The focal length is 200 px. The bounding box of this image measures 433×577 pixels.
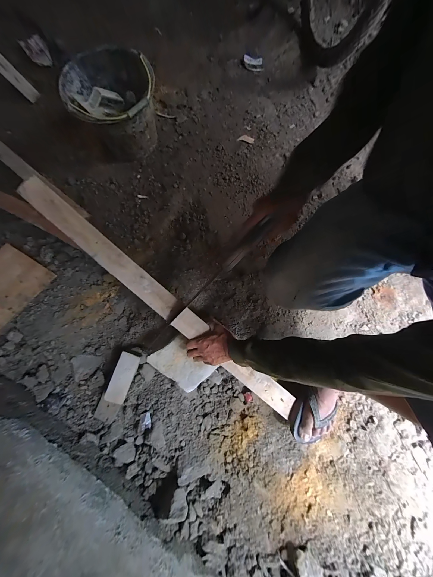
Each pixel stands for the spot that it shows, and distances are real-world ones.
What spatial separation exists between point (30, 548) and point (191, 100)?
4.343 feet

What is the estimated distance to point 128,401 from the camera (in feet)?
2.018

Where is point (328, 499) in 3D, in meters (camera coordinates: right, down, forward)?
(0.312, 0.587, 0.555)

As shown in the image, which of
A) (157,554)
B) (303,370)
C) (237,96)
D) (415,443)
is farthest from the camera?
(237,96)

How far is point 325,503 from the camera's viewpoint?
0.548m

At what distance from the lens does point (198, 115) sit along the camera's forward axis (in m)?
0.808

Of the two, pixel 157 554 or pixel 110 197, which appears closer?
pixel 157 554

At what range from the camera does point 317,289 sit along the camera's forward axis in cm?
38.6

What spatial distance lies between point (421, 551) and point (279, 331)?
2.325ft

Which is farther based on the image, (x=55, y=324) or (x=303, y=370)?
(x=55, y=324)

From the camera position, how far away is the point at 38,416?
1.837 ft

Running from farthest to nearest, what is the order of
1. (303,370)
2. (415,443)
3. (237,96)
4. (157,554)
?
(237,96) > (415,443) > (157,554) > (303,370)

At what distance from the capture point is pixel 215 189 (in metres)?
0.738

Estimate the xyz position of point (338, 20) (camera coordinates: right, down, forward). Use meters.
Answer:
(0.569, -1.252, 0.930)

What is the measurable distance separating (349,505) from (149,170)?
124.2 cm

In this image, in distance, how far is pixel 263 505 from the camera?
1.770 feet

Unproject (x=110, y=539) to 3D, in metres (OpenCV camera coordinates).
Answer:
(-0.216, 0.515, 0.408)

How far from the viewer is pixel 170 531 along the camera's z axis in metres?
0.503

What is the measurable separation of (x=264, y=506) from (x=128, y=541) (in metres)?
0.341

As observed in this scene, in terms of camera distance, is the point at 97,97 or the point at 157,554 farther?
the point at 97,97

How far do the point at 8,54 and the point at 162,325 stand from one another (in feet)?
4.374

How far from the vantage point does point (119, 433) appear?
611mm

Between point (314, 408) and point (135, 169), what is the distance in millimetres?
997
